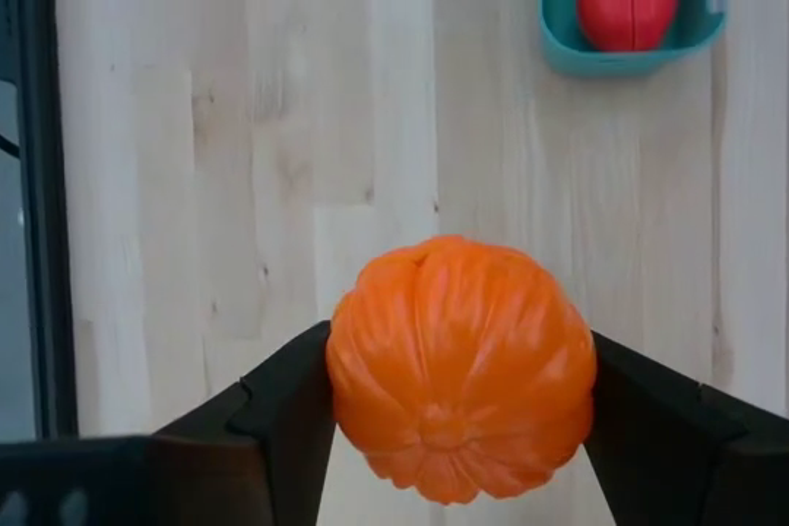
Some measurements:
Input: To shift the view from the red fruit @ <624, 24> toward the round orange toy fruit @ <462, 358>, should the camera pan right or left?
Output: left
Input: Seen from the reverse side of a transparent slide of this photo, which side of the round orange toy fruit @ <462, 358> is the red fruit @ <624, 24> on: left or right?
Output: left
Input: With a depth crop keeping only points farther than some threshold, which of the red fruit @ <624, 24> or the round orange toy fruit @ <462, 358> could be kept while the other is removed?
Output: the red fruit
